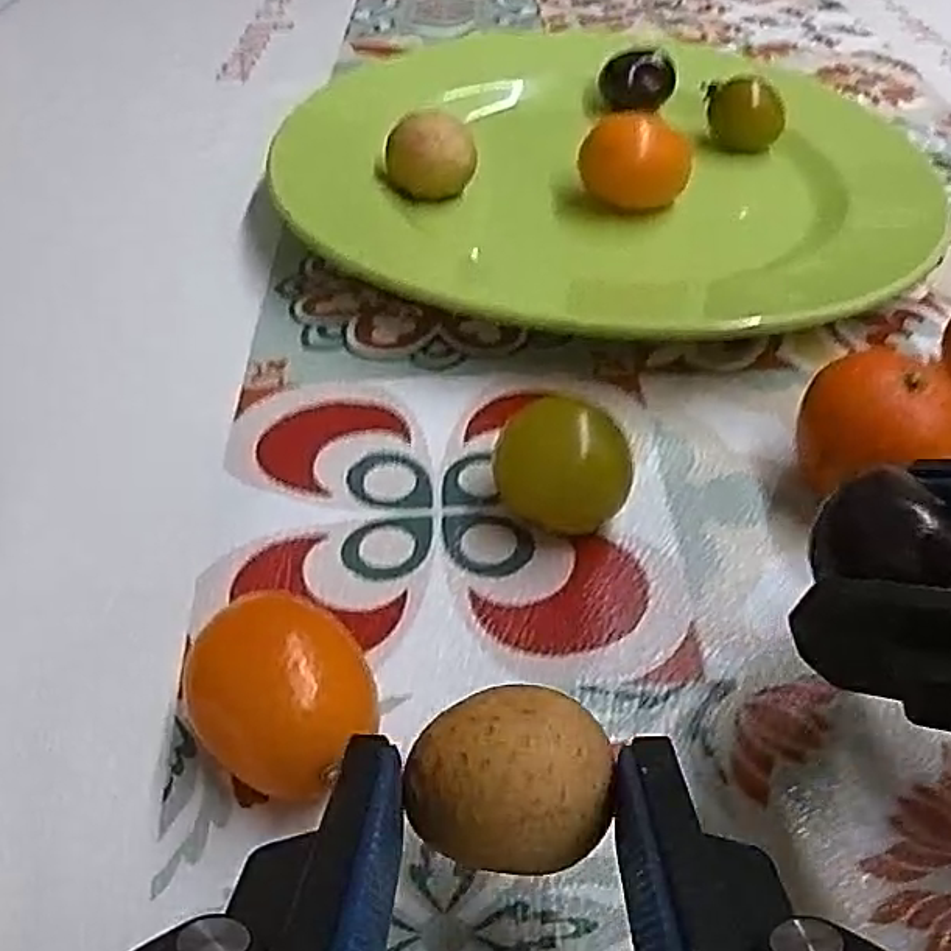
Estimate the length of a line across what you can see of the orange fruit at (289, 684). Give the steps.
Actual size: about 3.1 cm
Edge pixels: (205, 759), (349, 633)
Apparent size = sqrt((349 - 205)^2 + (759 - 633)^2) = 191 px
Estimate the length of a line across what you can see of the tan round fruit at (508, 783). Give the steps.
Actual size: about 2.5 cm
Edge pixels: (503, 876), (515, 685)
Apparent size = sqrt((515 - 503)^2 + (876 - 685)^2) = 191 px
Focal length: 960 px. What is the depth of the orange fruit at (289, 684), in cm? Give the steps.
Depth = focal length * actual size / apparent size = 960 * 3.1 / 191 = 15.6 cm
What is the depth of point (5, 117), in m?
0.385
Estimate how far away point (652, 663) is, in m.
0.181
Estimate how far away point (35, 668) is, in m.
0.177
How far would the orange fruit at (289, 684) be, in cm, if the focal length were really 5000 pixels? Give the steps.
Depth = focal length * actual size / apparent size = 5000 * 3.1 / 191 = 81.2 cm
